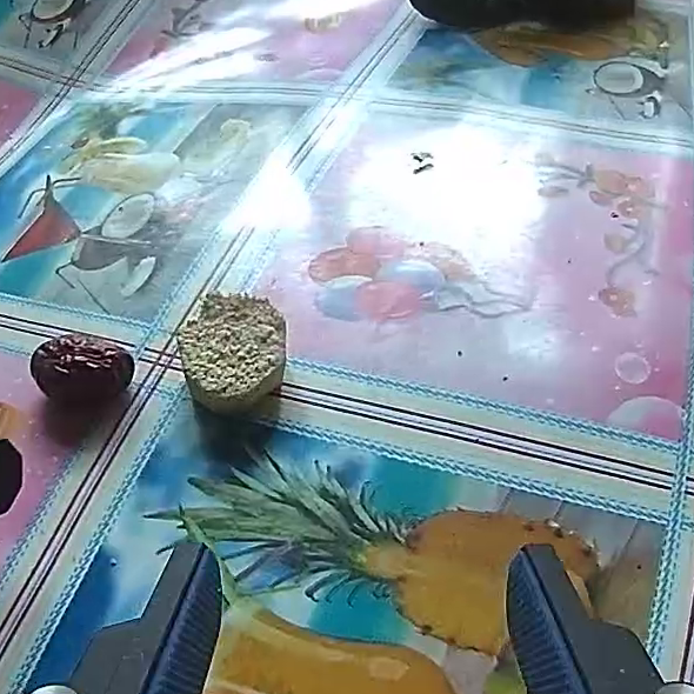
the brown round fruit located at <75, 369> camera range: 185mm.
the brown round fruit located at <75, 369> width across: 19mm.
